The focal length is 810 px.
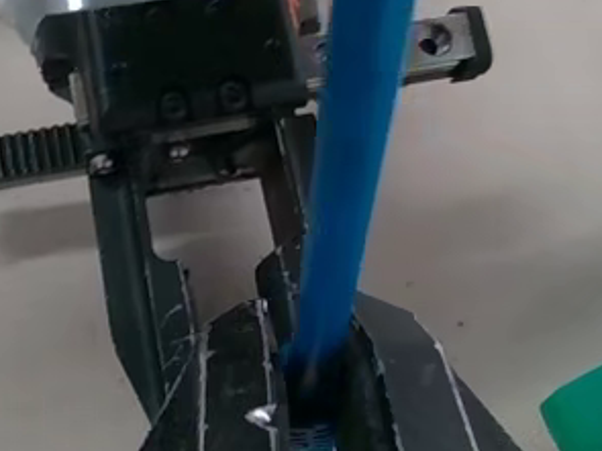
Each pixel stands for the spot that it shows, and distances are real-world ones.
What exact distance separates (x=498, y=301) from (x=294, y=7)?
0.272 feet

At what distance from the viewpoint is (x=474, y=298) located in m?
0.179

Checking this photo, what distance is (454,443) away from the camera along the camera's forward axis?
2.71 inches

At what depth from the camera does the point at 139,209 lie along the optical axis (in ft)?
0.459

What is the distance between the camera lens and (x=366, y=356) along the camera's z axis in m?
0.079

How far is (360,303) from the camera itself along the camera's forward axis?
3.40 inches

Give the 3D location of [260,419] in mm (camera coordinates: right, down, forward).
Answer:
(-4, 17, 69)

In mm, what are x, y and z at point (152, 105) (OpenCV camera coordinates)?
(-23, -19, 123)

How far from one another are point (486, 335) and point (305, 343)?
102 mm

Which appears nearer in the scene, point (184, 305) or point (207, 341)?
point (207, 341)

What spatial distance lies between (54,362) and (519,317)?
0.324 ft

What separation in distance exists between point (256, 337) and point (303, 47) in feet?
0.213

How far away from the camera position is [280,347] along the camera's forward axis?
3.35 inches

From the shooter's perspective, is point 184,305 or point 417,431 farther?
point 184,305

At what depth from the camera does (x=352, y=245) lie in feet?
0.244

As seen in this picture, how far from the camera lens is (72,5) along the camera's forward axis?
0.114 metres
